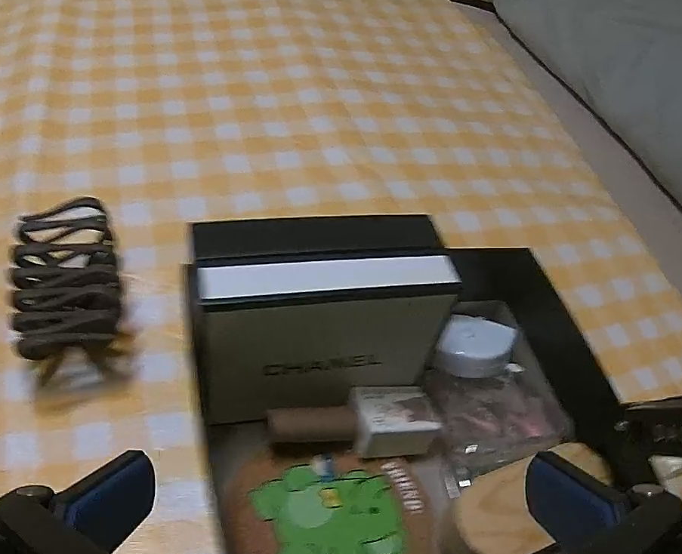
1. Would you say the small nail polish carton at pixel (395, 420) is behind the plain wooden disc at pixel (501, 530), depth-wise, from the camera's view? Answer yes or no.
yes
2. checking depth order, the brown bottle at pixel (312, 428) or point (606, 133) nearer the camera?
the brown bottle at pixel (312, 428)
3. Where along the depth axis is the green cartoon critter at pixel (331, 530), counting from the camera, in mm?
230 mm
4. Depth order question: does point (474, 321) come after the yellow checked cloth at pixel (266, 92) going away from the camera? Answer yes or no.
no
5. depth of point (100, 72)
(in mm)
430 mm
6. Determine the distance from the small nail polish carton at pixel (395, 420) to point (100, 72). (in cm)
37.8 cm
